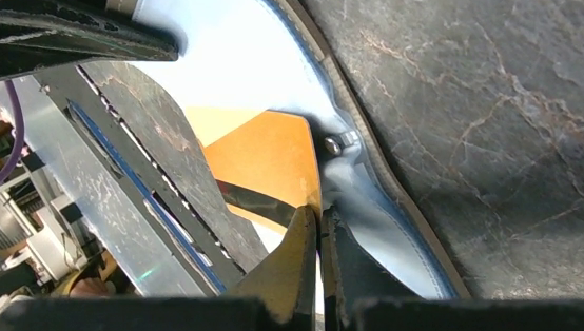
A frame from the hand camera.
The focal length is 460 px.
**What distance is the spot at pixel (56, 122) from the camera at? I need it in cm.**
46.7 cm.

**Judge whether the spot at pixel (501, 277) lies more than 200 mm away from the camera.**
No.

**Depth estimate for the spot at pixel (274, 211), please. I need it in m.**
0.172 m.

